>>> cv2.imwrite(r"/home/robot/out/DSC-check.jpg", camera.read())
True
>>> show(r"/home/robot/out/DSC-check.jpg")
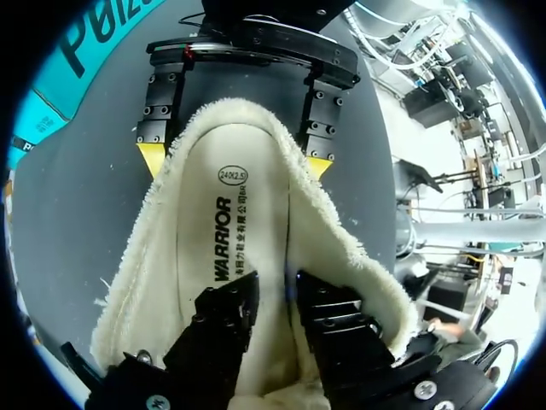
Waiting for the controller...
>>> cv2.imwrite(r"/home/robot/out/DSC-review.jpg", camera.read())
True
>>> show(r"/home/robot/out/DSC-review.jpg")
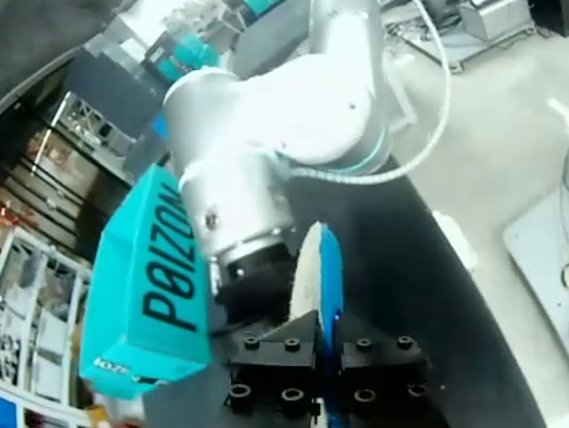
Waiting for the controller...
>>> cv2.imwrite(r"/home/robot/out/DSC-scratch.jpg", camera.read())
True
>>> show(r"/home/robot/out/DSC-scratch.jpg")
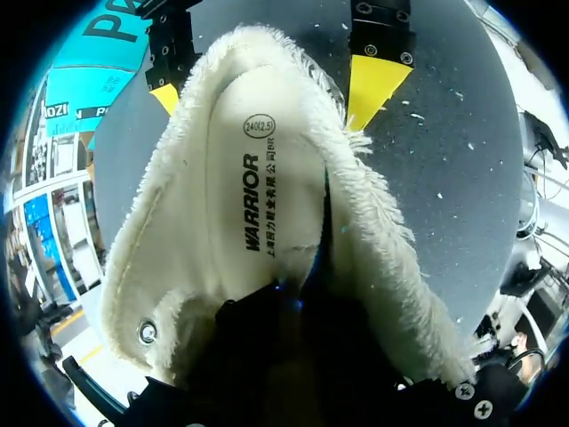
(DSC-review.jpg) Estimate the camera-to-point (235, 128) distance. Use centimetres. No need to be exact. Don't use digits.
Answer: twenty-five centimetres
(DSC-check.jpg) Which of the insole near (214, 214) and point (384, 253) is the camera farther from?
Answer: point (384, 253)
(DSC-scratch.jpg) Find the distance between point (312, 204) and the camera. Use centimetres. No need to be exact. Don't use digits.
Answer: eight centimetres
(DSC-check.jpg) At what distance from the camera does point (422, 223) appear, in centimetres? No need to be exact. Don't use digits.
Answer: sixty-nine centimetres
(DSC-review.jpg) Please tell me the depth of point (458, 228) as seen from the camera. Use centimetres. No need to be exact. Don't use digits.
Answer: ninety-seven centimetres
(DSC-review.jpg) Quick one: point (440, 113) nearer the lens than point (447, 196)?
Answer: nope
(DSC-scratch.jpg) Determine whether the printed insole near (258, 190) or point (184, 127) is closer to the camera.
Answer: point (184, 127)
